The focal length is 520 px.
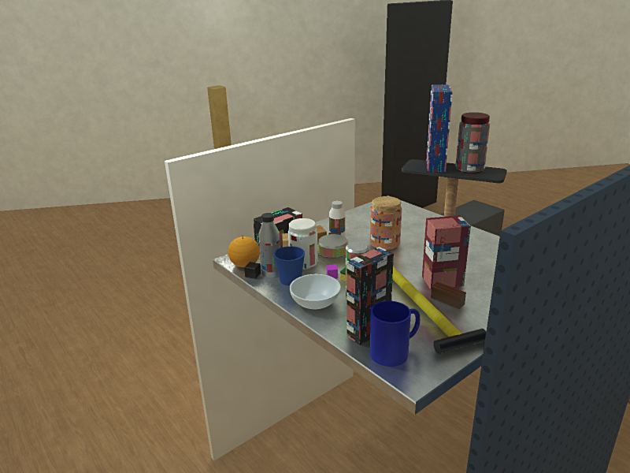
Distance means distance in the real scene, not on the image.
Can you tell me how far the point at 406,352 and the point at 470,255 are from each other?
494mm

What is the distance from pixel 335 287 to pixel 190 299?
614 millimetres

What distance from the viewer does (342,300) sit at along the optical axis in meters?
1.224

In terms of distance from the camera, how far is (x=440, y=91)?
3.854ft

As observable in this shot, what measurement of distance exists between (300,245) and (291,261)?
86 mm

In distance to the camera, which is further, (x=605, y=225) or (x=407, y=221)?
(x=407, y=221)

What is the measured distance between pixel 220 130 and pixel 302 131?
3.834 feet

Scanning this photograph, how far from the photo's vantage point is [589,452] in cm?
127.4

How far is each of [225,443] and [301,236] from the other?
1054mm

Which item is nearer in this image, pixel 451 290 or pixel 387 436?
pixel 451 290

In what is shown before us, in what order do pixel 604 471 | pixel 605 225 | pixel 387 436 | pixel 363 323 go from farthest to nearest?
pixel 387 436
pixel 604 471
pixel 363 323
pixel 605 225

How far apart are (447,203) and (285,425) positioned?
1.239 metres

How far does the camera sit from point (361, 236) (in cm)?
153.2

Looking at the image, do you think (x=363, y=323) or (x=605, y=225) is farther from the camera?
(x=363, y=323)

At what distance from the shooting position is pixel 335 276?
4.308 feet

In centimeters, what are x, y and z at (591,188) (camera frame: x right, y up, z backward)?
(41.6, 7.2, -78.7)

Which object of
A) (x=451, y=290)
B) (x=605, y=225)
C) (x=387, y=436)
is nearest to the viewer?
(x=605, y=225)

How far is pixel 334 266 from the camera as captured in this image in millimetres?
1318

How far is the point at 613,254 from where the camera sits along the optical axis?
0.911 m

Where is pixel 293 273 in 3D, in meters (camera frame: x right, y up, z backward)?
(-0.053, -0.089, -1.270)

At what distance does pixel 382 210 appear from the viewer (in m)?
1.395

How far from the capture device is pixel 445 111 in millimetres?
1191

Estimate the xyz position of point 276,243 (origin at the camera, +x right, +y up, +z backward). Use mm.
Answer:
(-95, -17, -1297)
